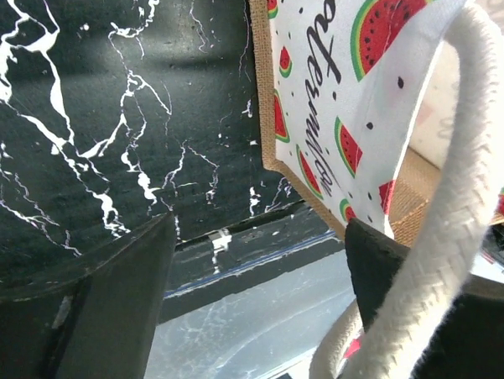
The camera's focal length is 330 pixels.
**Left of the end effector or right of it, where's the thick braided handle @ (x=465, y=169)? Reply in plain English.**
Relative to my fingers, the thick braided handle @ (x=465, y=169) is on my right.

